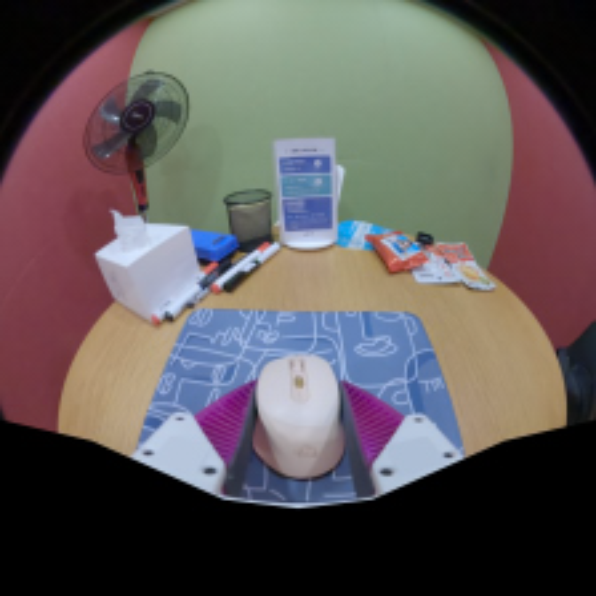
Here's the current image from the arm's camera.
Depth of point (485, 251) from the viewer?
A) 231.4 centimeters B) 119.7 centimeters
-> B
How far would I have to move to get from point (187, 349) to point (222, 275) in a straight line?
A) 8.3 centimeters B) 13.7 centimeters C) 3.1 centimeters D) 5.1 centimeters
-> B
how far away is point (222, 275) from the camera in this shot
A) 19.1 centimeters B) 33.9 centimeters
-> B
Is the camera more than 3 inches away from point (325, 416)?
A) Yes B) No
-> A
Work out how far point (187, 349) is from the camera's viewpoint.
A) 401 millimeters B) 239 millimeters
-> B
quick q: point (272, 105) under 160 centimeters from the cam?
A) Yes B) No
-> A
